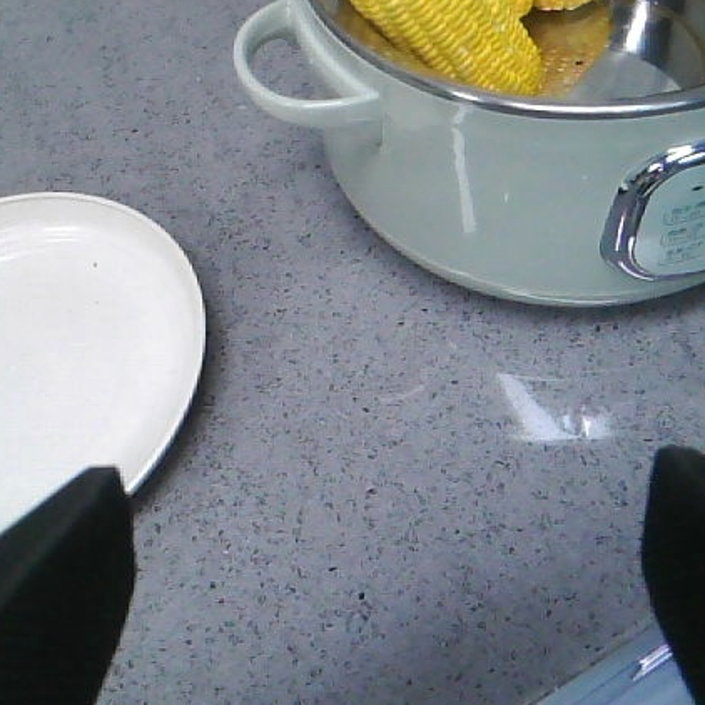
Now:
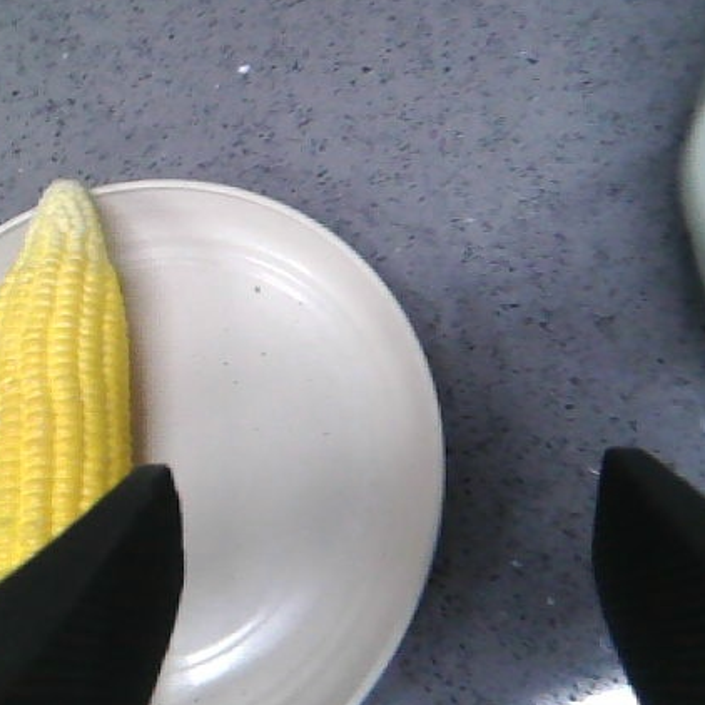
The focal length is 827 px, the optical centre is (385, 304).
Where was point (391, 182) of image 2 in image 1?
[159, 192]
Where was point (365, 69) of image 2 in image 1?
[136, 134]
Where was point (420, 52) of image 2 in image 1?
[172, 118]
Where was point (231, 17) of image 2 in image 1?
[44, 123]
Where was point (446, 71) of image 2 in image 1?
[191, 125]
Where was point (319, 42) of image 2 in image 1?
[105, 125]
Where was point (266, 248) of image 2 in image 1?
[70, 235]
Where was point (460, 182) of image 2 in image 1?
[204, 183]
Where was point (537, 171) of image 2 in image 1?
[254, 167]
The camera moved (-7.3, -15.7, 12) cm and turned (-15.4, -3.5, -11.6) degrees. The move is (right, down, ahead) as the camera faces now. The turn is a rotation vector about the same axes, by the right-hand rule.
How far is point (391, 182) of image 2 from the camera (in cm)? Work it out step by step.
Match in image 1: (159, 192)
Lens distortion: small
Without the rotation = (159, 192) rotated by (15.4, 3.5, 11.6) degrees = (248, -87)
Disparity in y = -87 - 182 = -269 px
Pixels from centre = -87 - 304 = -391 px
Depth = (focal length × move down - pixels from centre × move ahead) / disparity = (827 × (-15.7) - (-391) × 12) / (-269) = (-12983.9 - (-4692)) / (-269) = -8291.9 / (-269) = 30.8 cm
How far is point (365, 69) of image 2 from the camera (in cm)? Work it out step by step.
Match in image 1: (136, 134)
Lens distortion: small
Without the rotation = (136, 134) rotated by (15.4, 3.5, 11.6) degrees = (233, -159)
Disparity in y = -159 - 69 = -228 px
Pixels from centre = -159 - 304 = -463 px
Depth = (focal length × move down - pixels from centre × move ahead) / disparity = (827 × (-15.7) - (-463) × 12) / (-228) = (-12983.9 - (-5556)) / (-228) = -7427.9 / (-228) = 32.6 cm
